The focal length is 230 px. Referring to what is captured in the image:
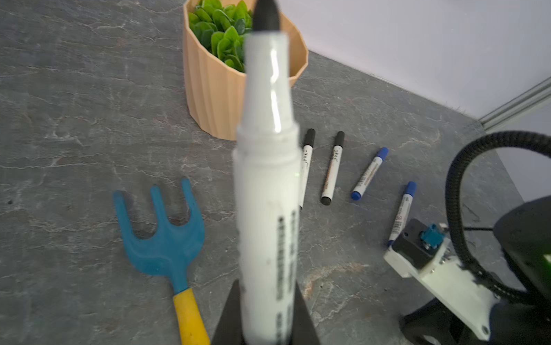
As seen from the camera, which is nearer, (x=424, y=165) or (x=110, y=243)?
(x=110, y=243)

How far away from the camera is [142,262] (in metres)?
0.205

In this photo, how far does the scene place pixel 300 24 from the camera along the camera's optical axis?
0.486m

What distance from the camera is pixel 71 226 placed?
204 mm

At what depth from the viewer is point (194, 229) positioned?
0.228 m

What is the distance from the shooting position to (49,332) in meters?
0.174

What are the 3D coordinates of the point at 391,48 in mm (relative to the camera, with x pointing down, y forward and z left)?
(-266, 539, -262)

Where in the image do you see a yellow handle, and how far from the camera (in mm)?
[191,326], 197 mm

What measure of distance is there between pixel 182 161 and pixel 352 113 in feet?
1.096

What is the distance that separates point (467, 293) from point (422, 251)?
50mm

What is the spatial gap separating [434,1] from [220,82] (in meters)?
0.501

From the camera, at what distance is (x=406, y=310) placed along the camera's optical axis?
12.64 inches

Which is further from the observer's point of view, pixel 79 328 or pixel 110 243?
pixel 110 243

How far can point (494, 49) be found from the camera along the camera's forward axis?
1.816ft

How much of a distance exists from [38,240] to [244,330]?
23.7cm

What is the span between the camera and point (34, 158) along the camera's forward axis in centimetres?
21.2

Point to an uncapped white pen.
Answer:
[266, 157]

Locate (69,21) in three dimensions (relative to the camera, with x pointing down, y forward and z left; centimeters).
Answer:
(-19.2, 28.8, 28.1)

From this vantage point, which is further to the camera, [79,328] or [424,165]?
[424,165]
